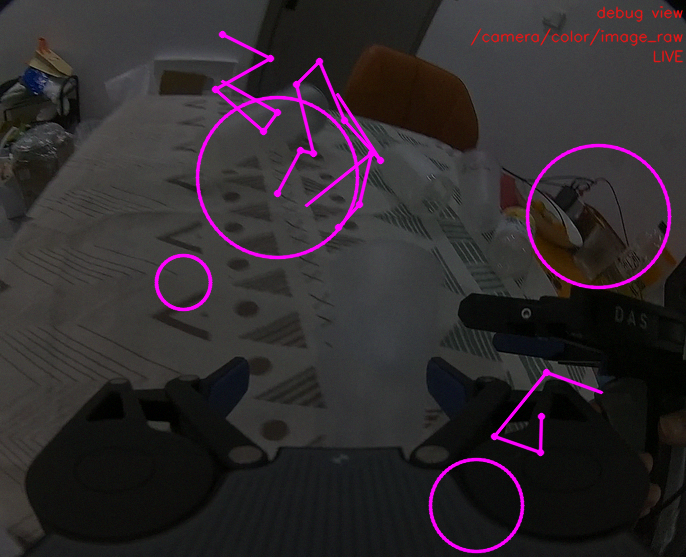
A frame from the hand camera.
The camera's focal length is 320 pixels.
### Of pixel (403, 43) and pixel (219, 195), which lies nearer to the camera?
Pixel (219, 195) is in front.

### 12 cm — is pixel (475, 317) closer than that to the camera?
no

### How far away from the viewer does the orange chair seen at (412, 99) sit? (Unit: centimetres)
Estimated at 81.8 cm.

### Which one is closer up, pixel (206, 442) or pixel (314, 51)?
Pixel (206, 442) is closest.

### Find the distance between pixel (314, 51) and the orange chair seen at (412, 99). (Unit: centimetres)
Looks like 95.2 cm.

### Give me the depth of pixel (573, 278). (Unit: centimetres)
Around 49.5 cm.

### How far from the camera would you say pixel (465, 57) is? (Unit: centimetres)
Close to 114.2 cm.

